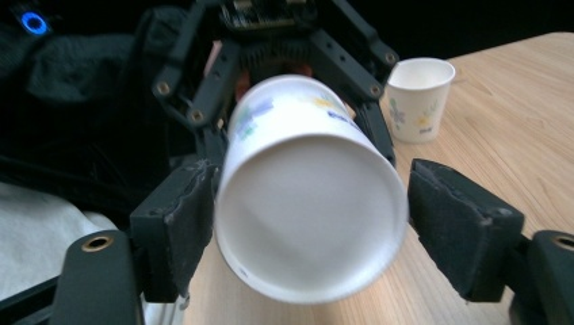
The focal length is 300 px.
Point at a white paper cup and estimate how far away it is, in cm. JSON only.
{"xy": [313, 169], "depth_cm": 9.7}
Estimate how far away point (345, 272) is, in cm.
11.2
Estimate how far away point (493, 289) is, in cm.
7.1
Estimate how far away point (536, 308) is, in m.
0.060
